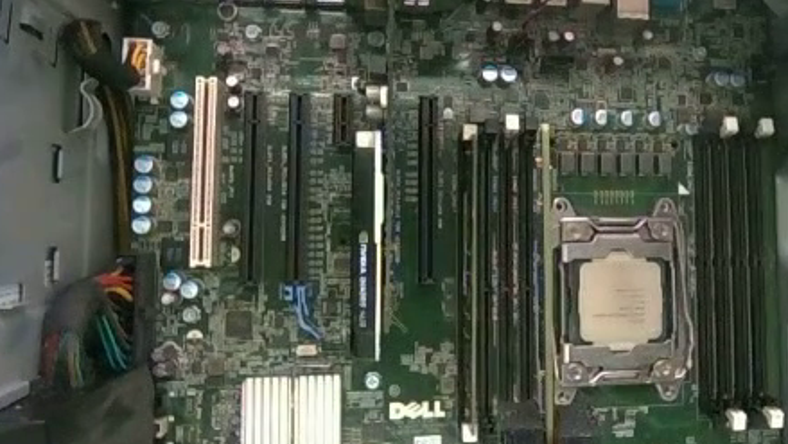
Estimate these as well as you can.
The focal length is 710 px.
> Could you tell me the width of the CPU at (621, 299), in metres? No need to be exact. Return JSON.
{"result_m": 0.04}
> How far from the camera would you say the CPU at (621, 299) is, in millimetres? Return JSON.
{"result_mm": 354}
